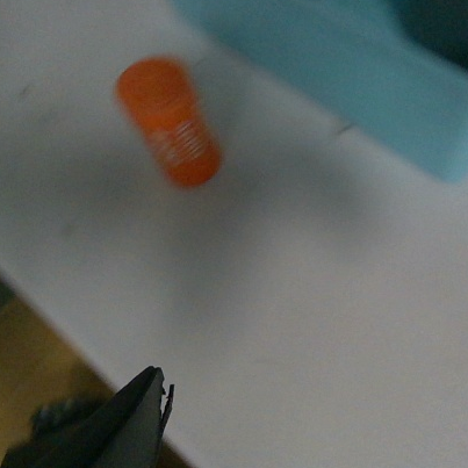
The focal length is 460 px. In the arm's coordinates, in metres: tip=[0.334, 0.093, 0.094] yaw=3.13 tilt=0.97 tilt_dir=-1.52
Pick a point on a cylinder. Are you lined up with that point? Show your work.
Cylinder: pixel (168, 122)
Where the gripper would land if lowered vertically: (332, 444)
Offset right in the picture: about -0.097 m
Offset up in the picture: about 0.178 m
Picture right, in the arm's axes = (cos(yaw), sin(yaw)) = (cos(3.13), sin(3.13)) = (-1.000, 0.012)
Picture up, in the arm's axes = (-sin(yaw), cos(yaw)) = (-0.012, -1.000)
Move = offset right * picture right + offset up * picture up = -0.097 * (-1.000, 0.012) + 0.178 * (-0.012, -1.000) = (0.095, -0.179) m
Target = tip + move = (0.334, 0.093) + (0.095, -0.179) = (0.429, -0.086) m
Length of the move = sqrt(0.095^2 + (-0.179)^2) = 0.203 m
Lined up (within 0.02 m)? 0.203 >= 0.02, so no
